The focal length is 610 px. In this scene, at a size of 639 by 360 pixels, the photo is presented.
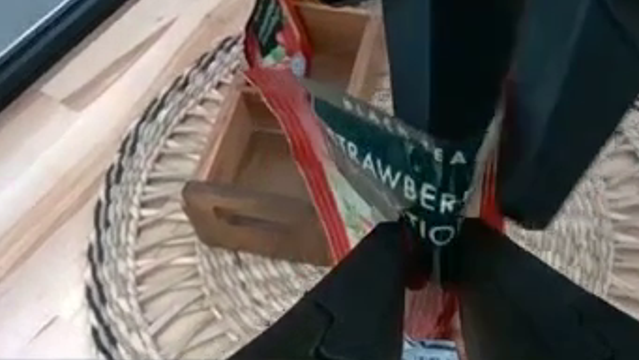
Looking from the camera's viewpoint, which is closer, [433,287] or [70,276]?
[433,287]

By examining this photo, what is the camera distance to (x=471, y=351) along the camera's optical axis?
0.094 meters

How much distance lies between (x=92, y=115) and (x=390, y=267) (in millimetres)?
391

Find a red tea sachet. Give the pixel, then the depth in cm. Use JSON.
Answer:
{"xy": [394, 177], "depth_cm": 10.2}

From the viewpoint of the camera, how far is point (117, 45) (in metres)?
0.467

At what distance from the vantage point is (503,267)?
0.083 m

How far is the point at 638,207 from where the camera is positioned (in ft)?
1.178

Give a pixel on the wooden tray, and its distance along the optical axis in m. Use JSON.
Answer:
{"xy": [252, 167], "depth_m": 0.388}

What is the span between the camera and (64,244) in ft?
1.262

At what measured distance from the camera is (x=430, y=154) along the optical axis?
0.321 feet

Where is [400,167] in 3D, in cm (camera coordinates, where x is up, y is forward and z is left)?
(0.2, 10.1, -1.4)

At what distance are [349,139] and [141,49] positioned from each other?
1.285 ft

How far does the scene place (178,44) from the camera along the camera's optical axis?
0.463 metres

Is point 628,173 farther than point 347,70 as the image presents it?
No

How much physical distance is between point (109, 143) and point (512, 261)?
37.7 centimetres

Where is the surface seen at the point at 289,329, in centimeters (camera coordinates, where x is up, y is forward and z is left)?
(-1.6, 6.8, 0.3)

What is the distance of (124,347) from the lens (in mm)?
345

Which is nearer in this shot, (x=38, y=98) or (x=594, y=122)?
(x=594, y=122)
